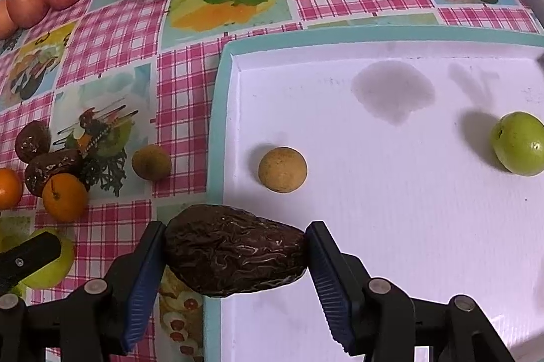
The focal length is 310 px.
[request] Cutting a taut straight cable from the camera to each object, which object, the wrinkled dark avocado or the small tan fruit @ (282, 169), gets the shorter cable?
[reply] the wrinkled dark avocado
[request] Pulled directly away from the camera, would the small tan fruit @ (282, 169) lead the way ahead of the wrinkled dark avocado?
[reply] yes
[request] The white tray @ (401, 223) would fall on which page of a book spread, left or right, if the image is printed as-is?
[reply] right
